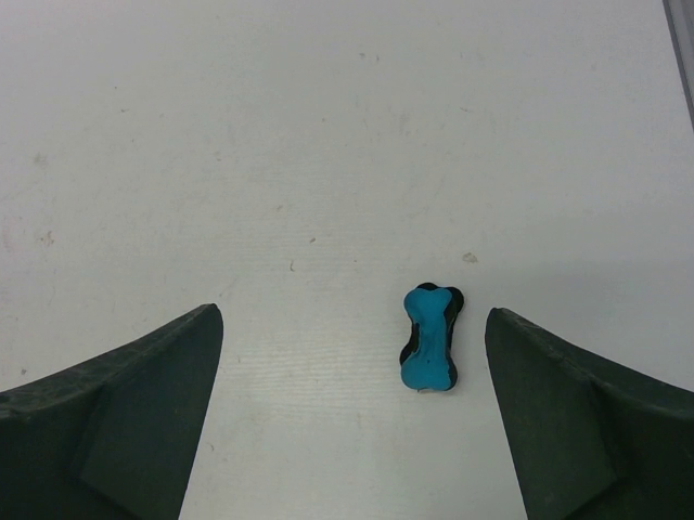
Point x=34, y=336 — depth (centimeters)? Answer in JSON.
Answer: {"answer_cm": 43.0}
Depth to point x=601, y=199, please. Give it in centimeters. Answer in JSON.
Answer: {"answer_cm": 36.2}
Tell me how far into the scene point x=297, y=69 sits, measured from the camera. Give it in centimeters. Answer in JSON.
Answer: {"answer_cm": 47.2}
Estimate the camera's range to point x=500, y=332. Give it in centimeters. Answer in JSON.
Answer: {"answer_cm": 13.3}
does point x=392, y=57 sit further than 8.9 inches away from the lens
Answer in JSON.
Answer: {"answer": true}
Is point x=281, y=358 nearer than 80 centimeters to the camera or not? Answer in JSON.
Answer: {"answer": true}
